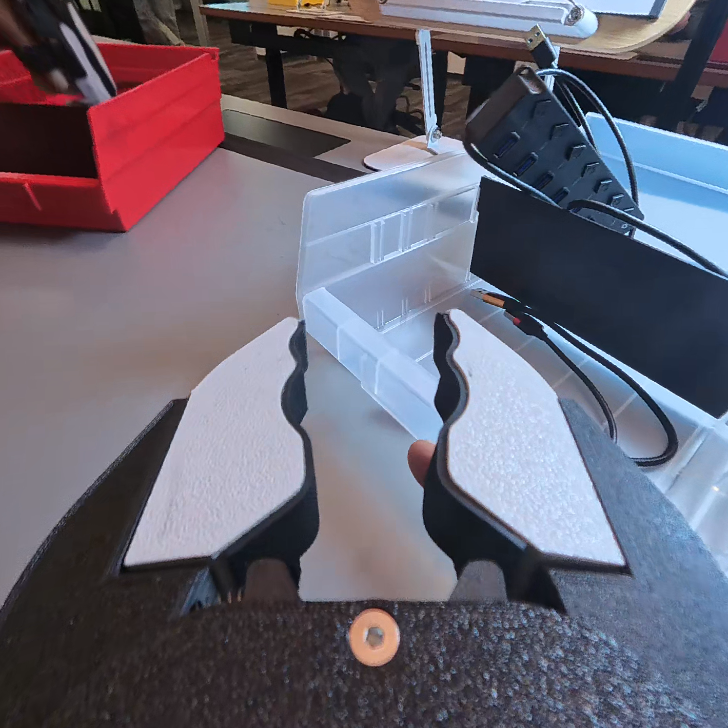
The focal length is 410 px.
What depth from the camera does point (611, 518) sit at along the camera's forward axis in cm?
6.7

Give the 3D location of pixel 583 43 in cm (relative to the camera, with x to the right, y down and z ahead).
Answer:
(18.7, -27.4, 33.5)

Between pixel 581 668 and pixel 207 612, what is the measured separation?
45 mm

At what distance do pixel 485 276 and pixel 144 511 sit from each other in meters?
0.290

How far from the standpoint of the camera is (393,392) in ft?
0.634

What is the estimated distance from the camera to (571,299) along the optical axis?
26.5cm

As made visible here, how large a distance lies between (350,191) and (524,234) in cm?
12.4

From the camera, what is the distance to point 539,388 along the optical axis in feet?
0.311

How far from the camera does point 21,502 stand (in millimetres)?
200

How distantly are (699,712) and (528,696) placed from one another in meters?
0.020

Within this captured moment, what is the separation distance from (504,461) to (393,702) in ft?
0.141

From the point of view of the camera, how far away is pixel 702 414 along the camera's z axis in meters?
0.238

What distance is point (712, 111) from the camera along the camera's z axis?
3.855 feet

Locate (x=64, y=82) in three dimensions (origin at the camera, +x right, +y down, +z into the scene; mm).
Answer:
(-296, -280, 406)

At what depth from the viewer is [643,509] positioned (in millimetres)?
68

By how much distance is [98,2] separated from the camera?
9.983ft

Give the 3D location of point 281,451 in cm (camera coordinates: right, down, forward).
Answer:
(-1.6, 1.7, 8.0)
